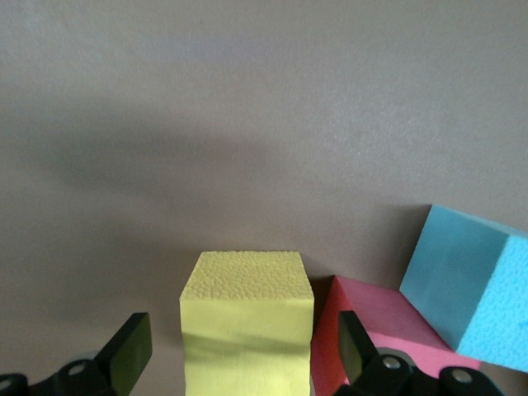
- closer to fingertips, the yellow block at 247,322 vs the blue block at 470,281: The yellow block
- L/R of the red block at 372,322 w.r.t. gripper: Right
